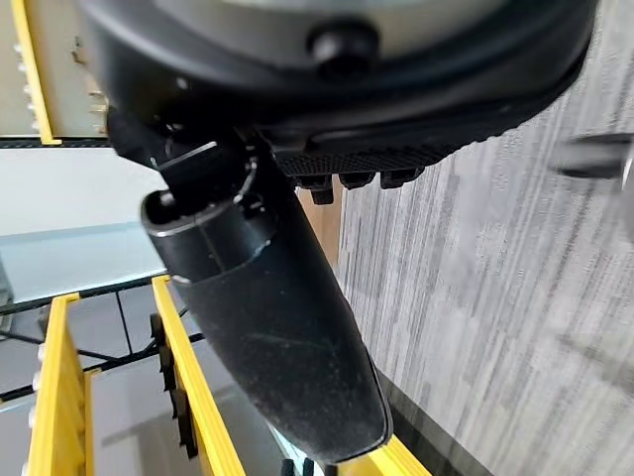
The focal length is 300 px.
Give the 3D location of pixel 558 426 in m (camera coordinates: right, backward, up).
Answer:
(0.514, -0.631, -0.377)

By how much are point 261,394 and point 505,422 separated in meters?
0.900

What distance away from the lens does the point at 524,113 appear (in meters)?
0.061

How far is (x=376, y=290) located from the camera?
104.3 centimetres

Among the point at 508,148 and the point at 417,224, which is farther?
the point at 417,224

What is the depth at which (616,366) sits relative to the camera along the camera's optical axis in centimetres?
52.9

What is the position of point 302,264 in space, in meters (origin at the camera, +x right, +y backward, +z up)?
(-0.003, -0.069, -0.004)

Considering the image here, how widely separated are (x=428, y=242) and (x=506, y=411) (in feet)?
1.467

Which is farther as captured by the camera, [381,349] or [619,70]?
[381,349]

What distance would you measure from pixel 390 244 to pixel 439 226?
0.613 ft

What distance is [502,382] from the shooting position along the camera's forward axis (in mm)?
722

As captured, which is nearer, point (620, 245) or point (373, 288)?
point (620, 245)

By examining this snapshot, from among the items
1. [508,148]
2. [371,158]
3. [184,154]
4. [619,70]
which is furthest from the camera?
[508,148]

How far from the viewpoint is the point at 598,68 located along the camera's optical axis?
0.477 m

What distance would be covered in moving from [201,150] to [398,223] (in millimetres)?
892

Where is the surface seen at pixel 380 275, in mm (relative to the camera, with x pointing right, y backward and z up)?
(221, -1010, -91)

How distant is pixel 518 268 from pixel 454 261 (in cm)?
15.1

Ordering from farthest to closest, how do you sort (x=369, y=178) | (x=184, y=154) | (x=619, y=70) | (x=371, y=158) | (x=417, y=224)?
(x=417, y=224)
(x=619, y=70)
(x=369, y=178)
(x=371, y=158)
(x=184, y=154)

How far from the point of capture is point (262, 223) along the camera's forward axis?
62mm

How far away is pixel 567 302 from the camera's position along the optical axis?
579mm

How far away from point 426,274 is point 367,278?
0.258 m

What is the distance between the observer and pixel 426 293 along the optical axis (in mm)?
866

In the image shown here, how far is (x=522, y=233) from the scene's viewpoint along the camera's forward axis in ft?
2.044
